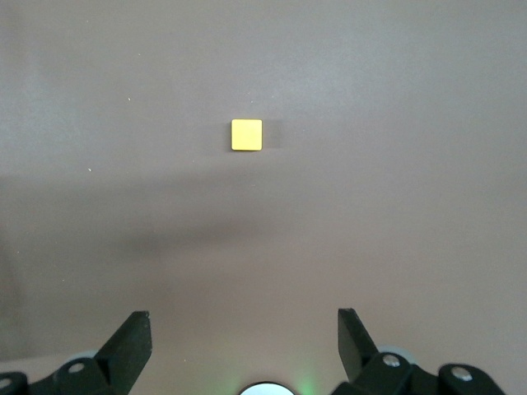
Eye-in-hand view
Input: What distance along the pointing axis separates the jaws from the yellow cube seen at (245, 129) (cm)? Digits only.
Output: 40.0
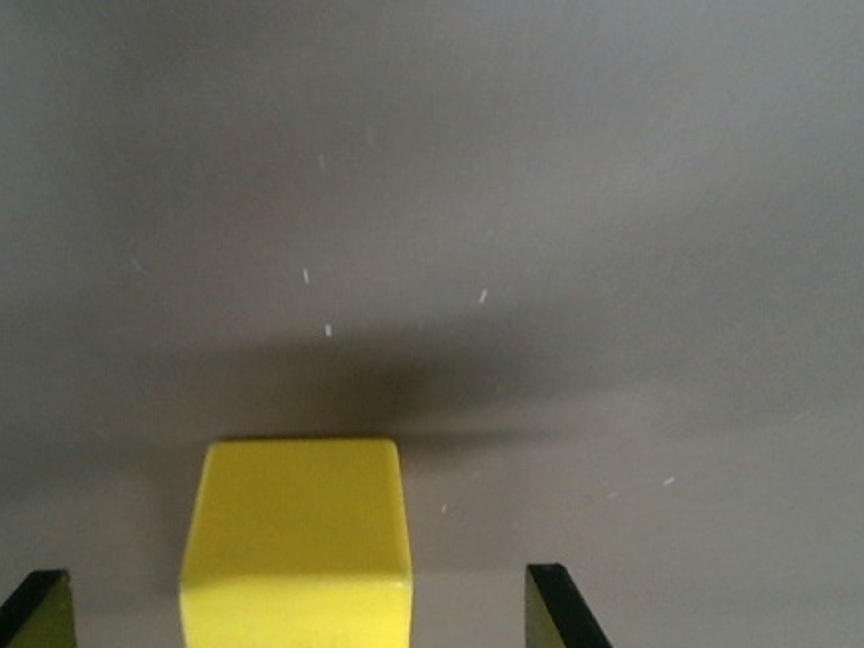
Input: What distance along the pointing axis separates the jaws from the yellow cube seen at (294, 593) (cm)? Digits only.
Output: 0.6
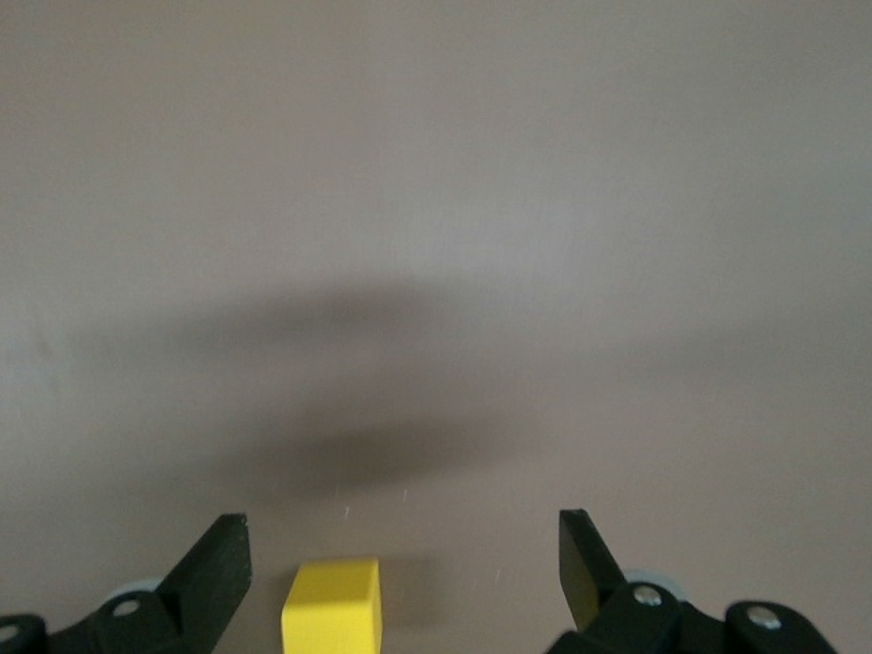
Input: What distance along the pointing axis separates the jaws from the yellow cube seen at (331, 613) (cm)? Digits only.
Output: 11.5
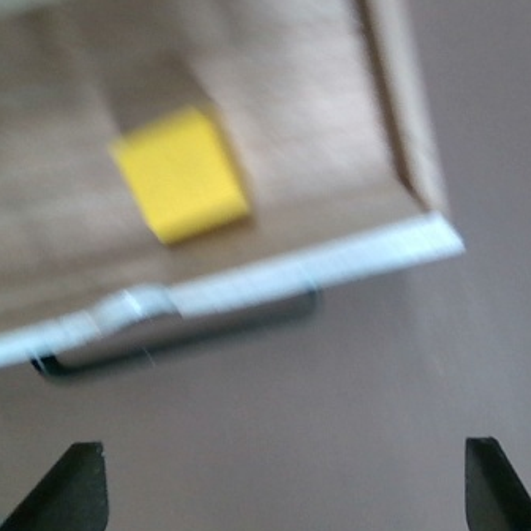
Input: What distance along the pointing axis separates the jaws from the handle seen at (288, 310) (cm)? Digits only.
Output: 29.9
